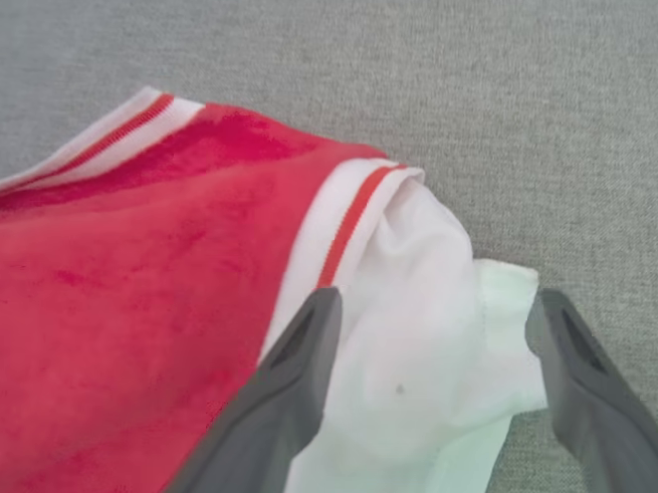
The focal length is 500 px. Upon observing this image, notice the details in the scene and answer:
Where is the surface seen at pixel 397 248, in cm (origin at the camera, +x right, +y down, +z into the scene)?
(1.7, 0.1, 12.8)

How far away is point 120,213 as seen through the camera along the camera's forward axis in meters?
0.14

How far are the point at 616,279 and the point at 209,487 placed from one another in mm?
140

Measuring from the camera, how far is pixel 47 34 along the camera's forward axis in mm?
230

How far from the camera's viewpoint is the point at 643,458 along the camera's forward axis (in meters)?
0.07

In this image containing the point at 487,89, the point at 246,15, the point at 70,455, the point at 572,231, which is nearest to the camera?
the point at 70,455

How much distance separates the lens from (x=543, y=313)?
9.5 cm

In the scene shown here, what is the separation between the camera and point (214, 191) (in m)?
0.13

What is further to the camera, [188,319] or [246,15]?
[246,15]

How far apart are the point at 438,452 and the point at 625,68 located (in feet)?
0.52

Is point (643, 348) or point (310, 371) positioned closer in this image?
point (310, 371)

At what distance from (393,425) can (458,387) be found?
0.058 ft

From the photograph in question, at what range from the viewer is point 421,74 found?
0.627 ft

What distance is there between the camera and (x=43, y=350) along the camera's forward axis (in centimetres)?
12.9

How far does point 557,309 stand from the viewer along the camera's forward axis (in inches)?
3.73

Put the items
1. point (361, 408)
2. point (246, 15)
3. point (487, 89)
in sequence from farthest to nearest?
point (246, 15)
point (487, 89)
point (361, 408)

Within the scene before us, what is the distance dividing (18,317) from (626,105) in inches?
7.89

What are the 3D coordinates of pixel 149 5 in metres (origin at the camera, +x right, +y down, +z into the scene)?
(-0.076, -0.104, 0.226)

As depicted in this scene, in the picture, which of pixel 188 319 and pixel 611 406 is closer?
pixel 611 406

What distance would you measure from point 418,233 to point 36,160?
0.15 metres

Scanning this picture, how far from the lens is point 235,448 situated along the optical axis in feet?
0.25

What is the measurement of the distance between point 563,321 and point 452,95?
0.12 m

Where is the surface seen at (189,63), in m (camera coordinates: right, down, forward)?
(-0.055, -0.073, 0.211)
